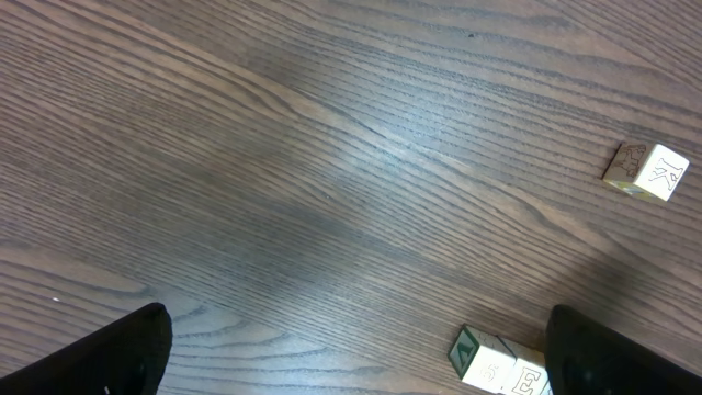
Identify the one closer to the camera: pixel (174,336) or pixel (324,319).
pixel (174,336)
Depth reading at pixel (495,291)? I need it in centimeters. Just the number.
27.1
Roughly how far is pixel (586,353) from pixel (91,280) in the actual scene? I need it in centimeters. Just the number.
28.1
Length of the straight line joining pixel (174,336) and pixel (495,291)? I need it in centimeters. Just the number.
24.0
hey which is further back, pixel (608,154) or pixel (586,353)
pixel (608,154)
Work out how far pixel (489,273) is from the camera's viewpoint. I need it in centimeters. Just the number.
26.8
Camera distance of pixel (91,280)? I need it in centimeters. Just the number.
23.9
